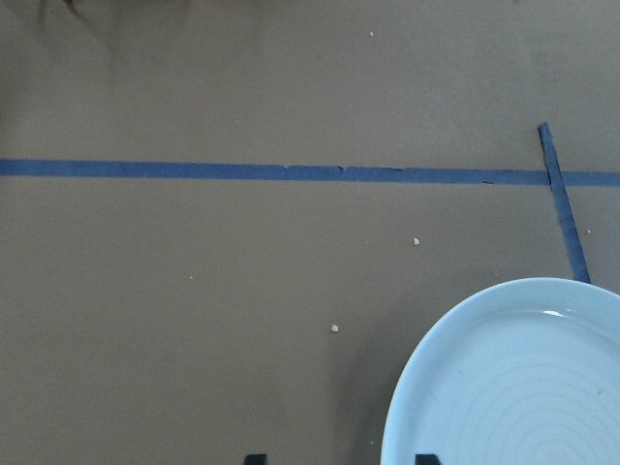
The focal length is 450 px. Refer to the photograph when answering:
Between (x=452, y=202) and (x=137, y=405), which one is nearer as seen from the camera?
(x=137, y=405)

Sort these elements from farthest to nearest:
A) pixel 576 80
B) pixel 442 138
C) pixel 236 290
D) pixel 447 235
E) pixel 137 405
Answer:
1. pixel 576 80
2. pixel 442 138
3. pixel 447 235
4. pixel 236 290
5. pixel 137 405

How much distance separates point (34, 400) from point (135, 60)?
0.191 meters

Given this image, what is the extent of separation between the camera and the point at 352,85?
0.929ft

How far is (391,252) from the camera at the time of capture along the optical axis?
24.8 cm

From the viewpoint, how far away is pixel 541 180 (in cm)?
27.8

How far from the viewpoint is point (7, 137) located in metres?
0.240

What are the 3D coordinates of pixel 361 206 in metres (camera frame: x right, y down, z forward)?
(0.029, -0.016, 0.255)

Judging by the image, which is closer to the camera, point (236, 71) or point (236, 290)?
point (236, 290)

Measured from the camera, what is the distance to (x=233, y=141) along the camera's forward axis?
25.8 cm

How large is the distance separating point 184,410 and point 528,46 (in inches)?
12.51

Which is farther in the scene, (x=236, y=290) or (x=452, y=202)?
(x=452, y=202)

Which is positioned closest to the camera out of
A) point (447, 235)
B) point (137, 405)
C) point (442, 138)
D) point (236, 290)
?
point (137, 405)

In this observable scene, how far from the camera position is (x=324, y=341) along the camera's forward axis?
226 mm

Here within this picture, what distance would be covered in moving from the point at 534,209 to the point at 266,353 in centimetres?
17.8

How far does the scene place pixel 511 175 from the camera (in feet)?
0.904

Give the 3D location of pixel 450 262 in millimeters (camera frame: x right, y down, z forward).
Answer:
(78, 15, 250)

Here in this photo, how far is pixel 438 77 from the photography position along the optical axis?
11.59 inches

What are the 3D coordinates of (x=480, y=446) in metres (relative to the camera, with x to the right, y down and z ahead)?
(0.080, 0.100, 0.212)

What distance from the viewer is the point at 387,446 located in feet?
0.648

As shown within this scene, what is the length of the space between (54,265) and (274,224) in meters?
0.111

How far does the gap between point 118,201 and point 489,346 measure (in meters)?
0.205

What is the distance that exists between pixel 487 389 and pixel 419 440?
0.141ft
